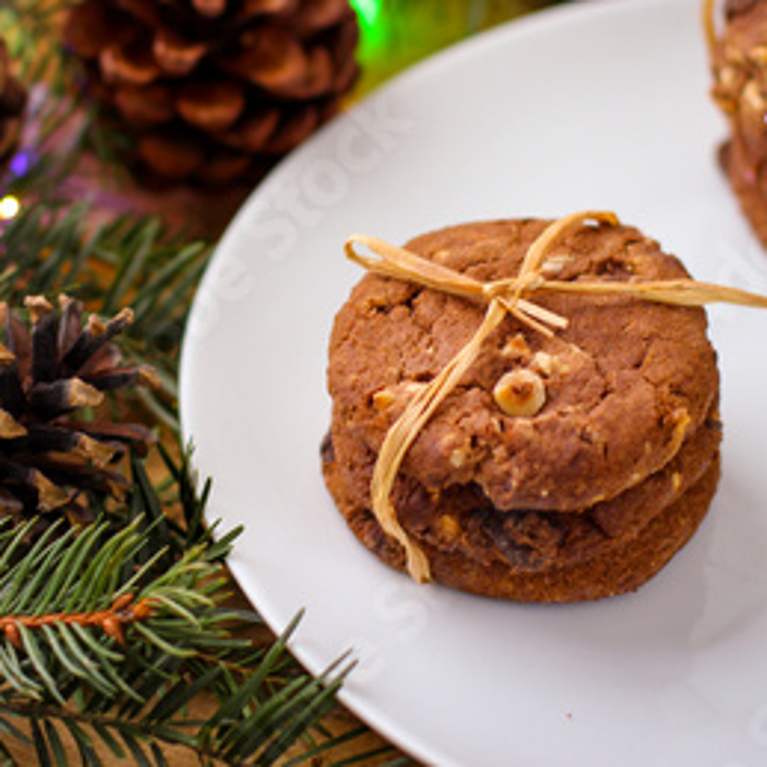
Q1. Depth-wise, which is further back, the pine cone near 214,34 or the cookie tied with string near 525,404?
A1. the pine cone

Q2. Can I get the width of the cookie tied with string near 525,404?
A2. around 67 millimeters

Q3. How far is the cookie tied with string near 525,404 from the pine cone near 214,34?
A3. around 122 millimeters

